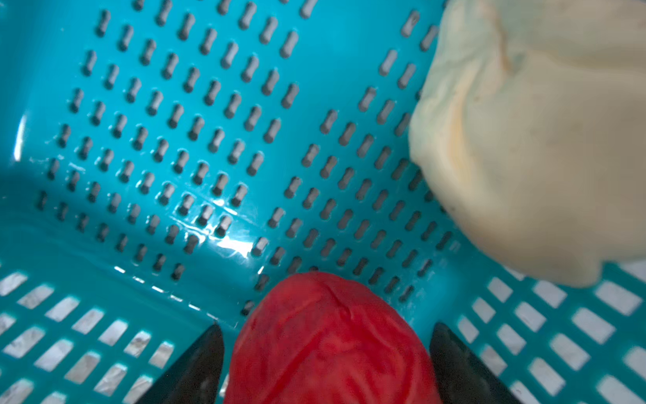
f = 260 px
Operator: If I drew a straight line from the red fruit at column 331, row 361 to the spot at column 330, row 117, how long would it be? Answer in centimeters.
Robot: 8.1
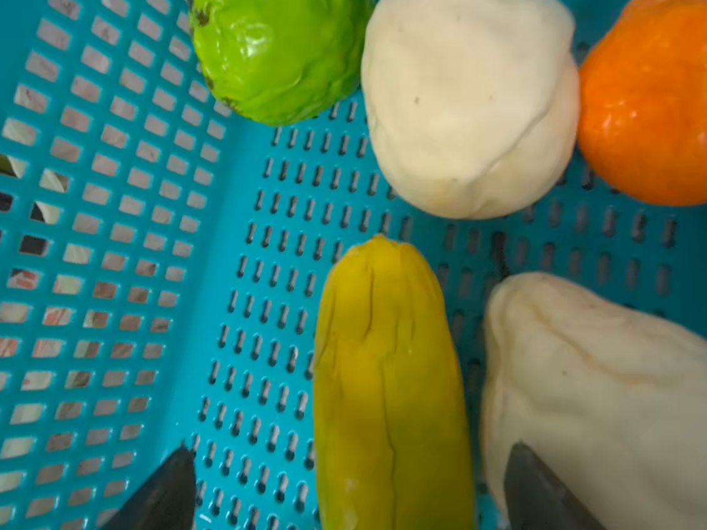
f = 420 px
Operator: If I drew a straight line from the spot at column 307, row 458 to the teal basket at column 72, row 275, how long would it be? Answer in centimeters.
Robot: 11.0
